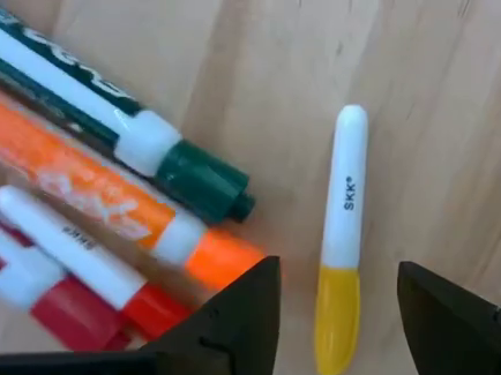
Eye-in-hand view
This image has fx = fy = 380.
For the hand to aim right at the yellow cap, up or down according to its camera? down
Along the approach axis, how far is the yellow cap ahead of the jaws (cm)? 0.7
